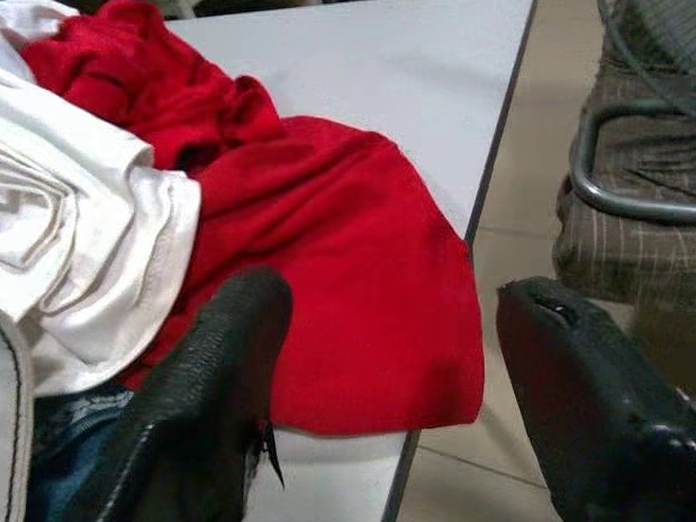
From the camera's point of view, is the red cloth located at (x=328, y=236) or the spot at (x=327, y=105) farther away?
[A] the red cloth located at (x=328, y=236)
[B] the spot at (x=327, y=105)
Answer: [B]
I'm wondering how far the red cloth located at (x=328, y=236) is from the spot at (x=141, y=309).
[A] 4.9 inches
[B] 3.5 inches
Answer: [B]
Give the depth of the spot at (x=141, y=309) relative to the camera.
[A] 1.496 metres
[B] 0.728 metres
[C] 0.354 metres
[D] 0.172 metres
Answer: [D]
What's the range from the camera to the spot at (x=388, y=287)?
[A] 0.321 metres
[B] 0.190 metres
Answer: [B]
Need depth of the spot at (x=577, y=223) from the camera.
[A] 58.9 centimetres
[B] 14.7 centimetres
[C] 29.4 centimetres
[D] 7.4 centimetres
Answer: [A]
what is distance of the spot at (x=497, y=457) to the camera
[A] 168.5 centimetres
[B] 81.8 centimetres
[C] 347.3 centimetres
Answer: [B]
